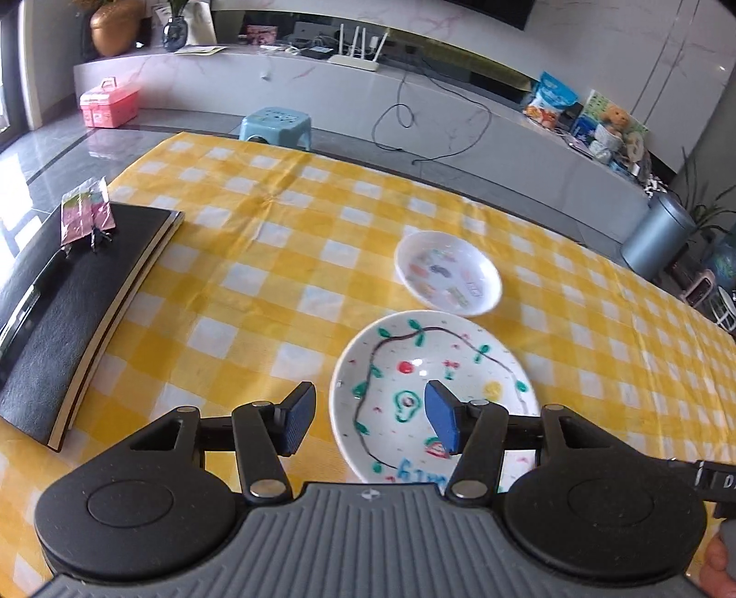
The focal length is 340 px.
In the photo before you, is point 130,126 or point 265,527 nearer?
point 265,527

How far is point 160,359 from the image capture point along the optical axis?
0.191 metres

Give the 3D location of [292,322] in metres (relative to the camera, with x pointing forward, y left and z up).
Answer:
(0.233, 0.053, -0.011)

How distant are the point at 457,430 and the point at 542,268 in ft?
1.018

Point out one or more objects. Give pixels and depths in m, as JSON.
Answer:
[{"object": "grey bin", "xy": [658, 239], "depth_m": 1.120}, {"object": "large white plate", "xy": [437, 368], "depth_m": 0.230}, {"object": "yellow checked tablecloth", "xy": [230, 276], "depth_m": 0.245}, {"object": "smaller white dish", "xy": [449, 274], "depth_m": 0.297}, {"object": "pink packet", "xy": [85, 216], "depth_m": 0.209}, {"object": "black book", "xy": [78, 313], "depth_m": 0.169}]

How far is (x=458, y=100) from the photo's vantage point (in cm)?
111.4

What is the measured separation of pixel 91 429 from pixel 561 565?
0.761ft

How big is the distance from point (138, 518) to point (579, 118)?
5.924 feet

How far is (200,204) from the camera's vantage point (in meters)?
0.287

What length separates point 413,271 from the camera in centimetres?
28.8

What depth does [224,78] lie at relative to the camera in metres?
1.131

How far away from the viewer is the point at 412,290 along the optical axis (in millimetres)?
260

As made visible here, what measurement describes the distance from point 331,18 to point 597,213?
1.502 m

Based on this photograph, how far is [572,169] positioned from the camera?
3.943 feet

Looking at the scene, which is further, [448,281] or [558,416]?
[448,281]

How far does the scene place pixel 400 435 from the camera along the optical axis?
195mm

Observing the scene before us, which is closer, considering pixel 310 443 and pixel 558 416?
pixel 558 416

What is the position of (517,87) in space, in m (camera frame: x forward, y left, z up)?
(1.219, -0.674, 1.000)
